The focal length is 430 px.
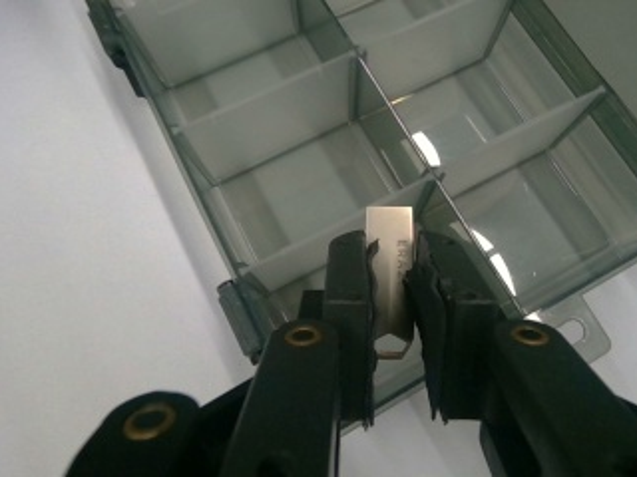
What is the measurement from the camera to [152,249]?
0.551ft

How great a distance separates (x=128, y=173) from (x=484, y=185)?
14.0 centimetres

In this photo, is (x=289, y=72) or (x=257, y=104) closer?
(x=257, y=104)

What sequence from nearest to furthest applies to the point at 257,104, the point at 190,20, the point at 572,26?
the point at 257,104
the point at 190,20
the point at 572,26

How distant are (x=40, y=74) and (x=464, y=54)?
0.576ft

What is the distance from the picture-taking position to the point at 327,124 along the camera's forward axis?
167 mm

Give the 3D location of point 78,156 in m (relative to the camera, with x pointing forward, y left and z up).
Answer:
(0.180, 0.095, 0.033)

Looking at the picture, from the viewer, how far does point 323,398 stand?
0.056m

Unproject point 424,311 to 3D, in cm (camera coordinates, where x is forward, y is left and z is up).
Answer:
(8.2, -2.1, -1.4)

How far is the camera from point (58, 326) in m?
0.162

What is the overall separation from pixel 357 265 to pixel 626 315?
0.126m

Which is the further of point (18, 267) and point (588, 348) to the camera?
point (18, 267)

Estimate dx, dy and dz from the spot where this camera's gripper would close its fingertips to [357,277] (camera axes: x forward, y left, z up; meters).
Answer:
(-0.029, 0.011, 0.001)

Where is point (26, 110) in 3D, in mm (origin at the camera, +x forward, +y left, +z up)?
(186, 118, 52)

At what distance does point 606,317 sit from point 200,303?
0.491 feet

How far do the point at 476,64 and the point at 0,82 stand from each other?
0.199 m

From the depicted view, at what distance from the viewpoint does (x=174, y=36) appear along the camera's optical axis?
0.160 m

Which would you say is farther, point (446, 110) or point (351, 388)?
point (446, 110)

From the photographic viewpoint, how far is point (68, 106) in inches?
7.31

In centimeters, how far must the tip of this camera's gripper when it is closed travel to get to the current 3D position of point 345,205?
5.9

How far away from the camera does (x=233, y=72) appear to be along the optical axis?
0.183 metres

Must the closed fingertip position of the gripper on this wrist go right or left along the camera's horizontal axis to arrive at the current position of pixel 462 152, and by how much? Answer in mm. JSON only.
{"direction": "right", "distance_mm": 40}

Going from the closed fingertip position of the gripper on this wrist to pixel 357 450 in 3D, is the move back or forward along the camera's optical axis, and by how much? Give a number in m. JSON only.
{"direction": "forward", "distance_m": 0.034}

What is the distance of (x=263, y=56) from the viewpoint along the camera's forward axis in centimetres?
18.4

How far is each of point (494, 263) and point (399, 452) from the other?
0.075 m

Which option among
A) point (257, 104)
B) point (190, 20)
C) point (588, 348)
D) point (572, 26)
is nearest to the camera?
point (588, 348)

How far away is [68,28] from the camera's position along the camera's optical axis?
19.6cm
